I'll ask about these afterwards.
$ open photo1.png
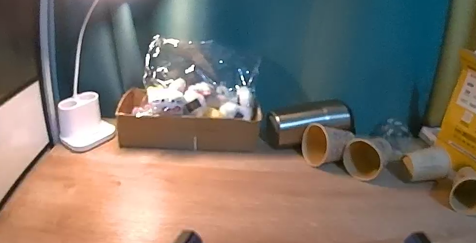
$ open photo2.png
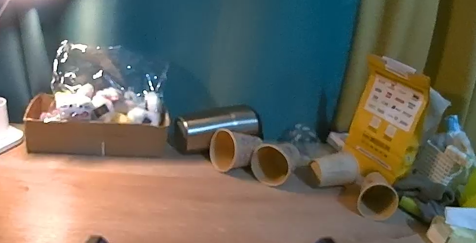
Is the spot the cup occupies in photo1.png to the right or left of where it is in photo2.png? Right.
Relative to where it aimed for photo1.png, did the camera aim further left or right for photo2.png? Right.
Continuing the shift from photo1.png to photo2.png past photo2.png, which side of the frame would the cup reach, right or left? Left.
